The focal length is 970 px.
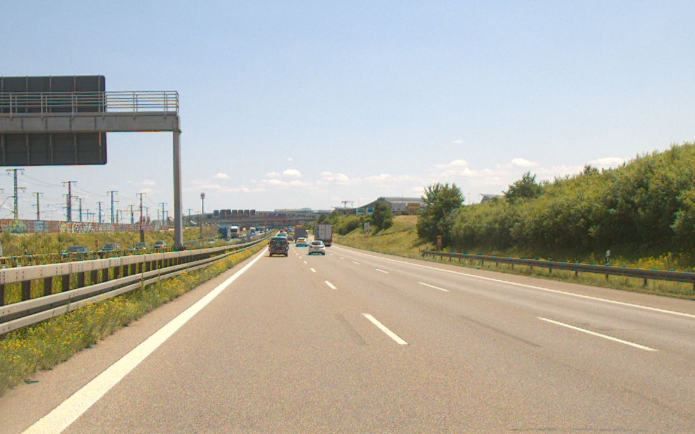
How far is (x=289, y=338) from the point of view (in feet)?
51.8

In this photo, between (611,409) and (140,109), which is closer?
(611,409)

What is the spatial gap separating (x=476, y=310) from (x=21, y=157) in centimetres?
3191

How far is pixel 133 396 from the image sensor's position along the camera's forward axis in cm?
962

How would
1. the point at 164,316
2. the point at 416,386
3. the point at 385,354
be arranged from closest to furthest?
the point at 416,386
the point at 385,354
the point at 164,316

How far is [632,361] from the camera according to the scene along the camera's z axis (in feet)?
44.0

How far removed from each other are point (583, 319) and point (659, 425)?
12342 millimetres

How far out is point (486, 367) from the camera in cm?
1236

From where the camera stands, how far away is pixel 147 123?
155 feet

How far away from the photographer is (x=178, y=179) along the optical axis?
4717 centimetres

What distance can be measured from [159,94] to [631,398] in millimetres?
39773

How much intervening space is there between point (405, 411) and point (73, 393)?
11.0ft

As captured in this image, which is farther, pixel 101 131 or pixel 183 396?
pixel 101 131

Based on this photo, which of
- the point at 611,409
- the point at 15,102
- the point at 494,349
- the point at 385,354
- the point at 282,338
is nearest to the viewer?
the point at 611,409

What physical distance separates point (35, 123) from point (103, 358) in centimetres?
3665

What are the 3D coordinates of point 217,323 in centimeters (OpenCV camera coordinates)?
(-250, 195, 1849)

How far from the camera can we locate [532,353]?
14134 mm

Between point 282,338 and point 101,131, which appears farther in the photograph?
point 101,131

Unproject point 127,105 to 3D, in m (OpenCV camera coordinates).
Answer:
(-10.78, -5.20, 47.01)

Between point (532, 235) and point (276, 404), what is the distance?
234ft

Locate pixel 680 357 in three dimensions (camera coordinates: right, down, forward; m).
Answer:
(4.69, 1.90, 13.92)

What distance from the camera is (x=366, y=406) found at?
9372 mm

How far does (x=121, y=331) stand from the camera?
16411mm
